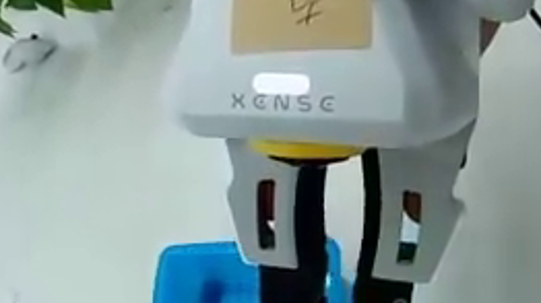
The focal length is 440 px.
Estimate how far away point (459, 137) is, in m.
0.136
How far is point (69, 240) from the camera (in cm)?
36.7
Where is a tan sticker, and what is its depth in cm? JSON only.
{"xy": [296, 7], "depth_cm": 7.3}
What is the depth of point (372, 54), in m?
0.072
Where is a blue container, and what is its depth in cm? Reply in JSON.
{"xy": [207, 289], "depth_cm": 30.0}
